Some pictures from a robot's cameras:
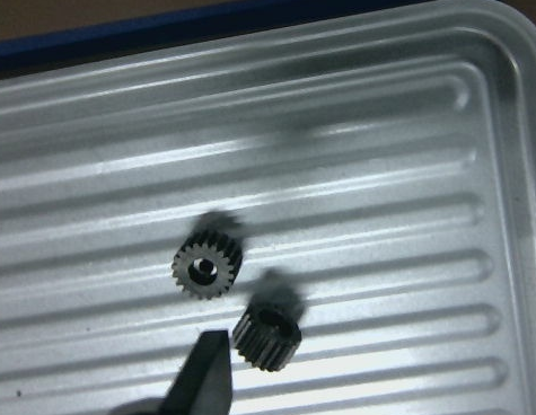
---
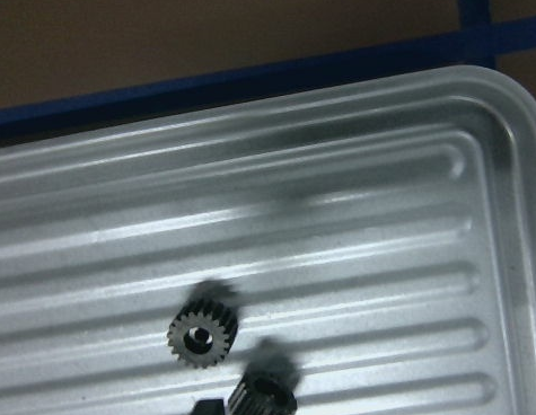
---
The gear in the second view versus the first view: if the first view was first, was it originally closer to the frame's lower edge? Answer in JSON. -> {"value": "no"}
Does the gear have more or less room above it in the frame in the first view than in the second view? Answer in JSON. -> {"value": "less"}
